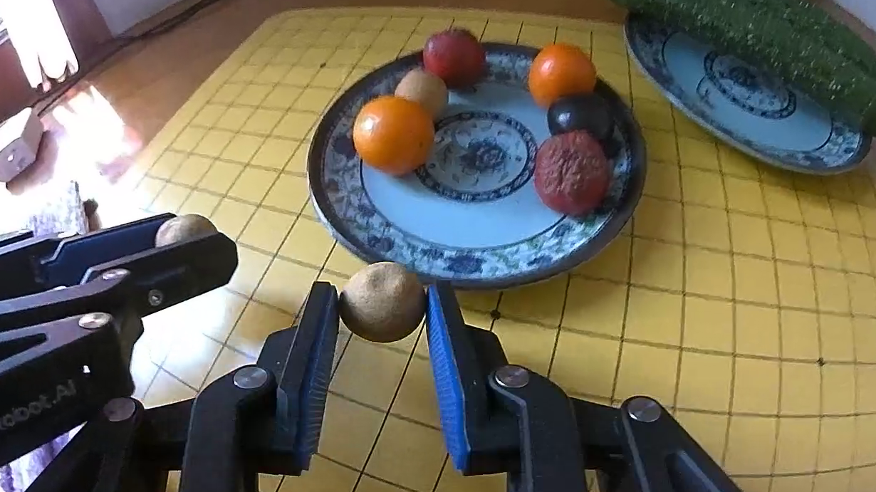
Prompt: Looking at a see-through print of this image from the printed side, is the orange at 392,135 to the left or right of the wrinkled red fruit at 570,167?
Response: Left

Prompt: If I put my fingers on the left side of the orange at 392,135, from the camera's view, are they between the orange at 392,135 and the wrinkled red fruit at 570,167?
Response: No

